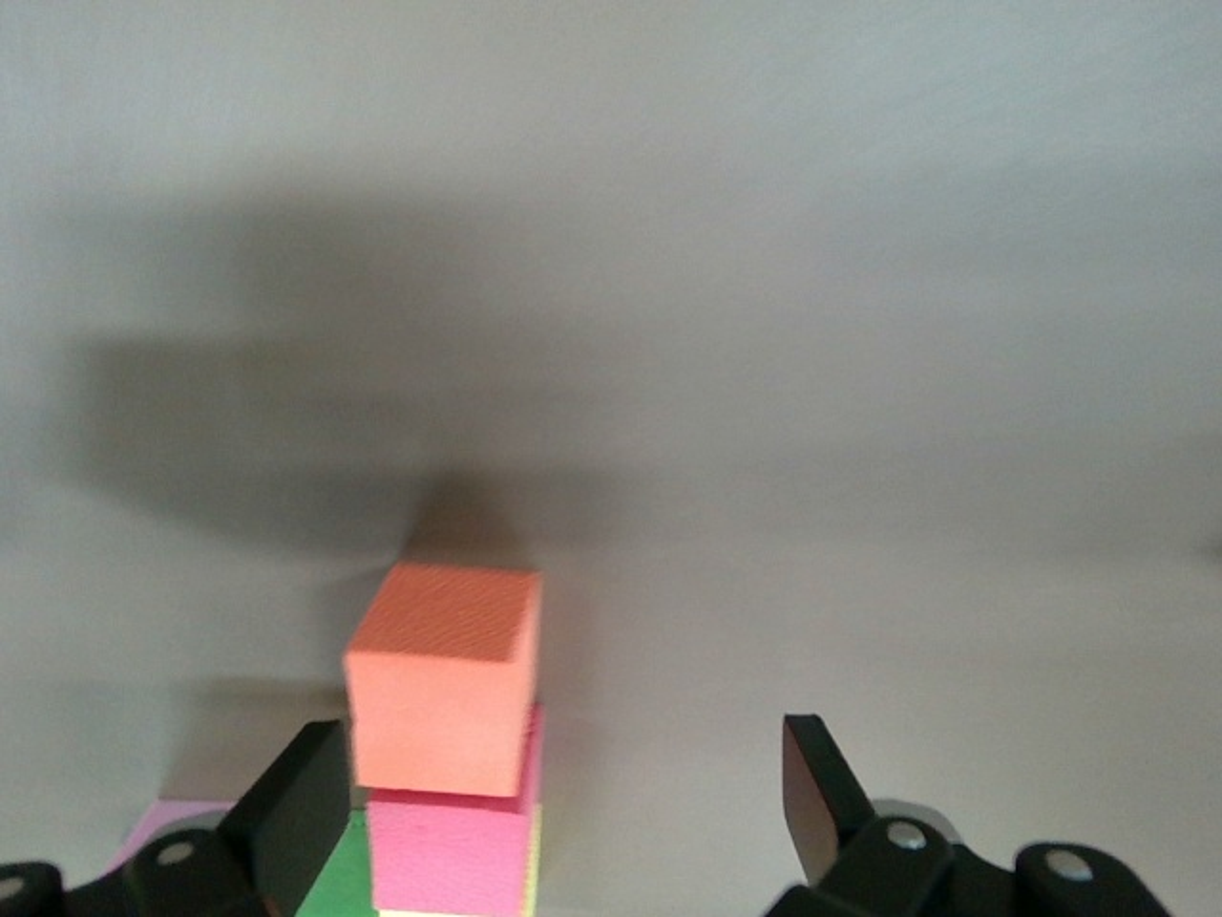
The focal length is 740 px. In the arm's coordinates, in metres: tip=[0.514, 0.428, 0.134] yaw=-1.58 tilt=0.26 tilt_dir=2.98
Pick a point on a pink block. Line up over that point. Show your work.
Pink block: pixel (451, 854)
Going straight down, the gripper lands at: (597, 488)
Error right in the picture ≈ -0.052 m
Error up in the picture ≈ -0.113 m
Picture right, in the arm's axes = (cos(yaw), sin(yaw)) = (cos(-1.58), sin(-1.58)) = (-0.009, -1.000)
Picture up, in the arm's axes = (-sin(yaw), cos(yaw)) = (1.000, -0.009)
Move = error right × picture right + error up × picture up = -0.052 × (-0.009, -1.000) + (-0.113) × (1.000, -0.009) = (-0.113, 0.053) m
Target = tip + move = (0.514, 0.428) + (-0.113, 0.053) = (0.401, 0.481) m
Length of the move = √((-0.113)² + 0.053²) = 0.125 m
Lined up before moving (within 0.02 m)? 0.125 ≥ 0.02, so no
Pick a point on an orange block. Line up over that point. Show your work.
Orange block: pixel (443, 650)
Going straight down, the gripper lands at: (597, 488)
Error right in the picture ≈ -0.048 m
Error up in the picture ≈ -0.030 m
Picture right, in the arm's axes = (cos(yaw), sin(yaw)) = (cos(-1.58), sin(-1.58)) = (-0.009, -1.000)
Picture up, in the arm's axes = (-sin(yaw), cos(yaw)) = (1.000, -0.009)
Move = error right × picture right + error up × picture up = -0.048 × (-0.009, -1.000) + (-0.030) × (1.000, -0.009) = (-0.030, 0.048) m
Target = tip + move = (0.514, 0.428) + (-0.030, 0.048) = (0.484, 0.476) m
Length of the move = √((-0.030)² + 0.048²) = 0.057 m
Lined up before moving (within 0.02 m)? 0.057 ≥ 0.02, so no
